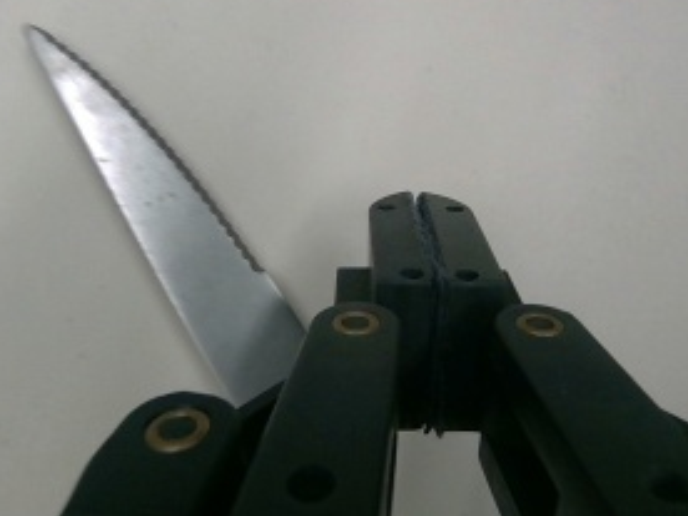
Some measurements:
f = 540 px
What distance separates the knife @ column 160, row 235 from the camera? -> roughly 11.9 centimeters
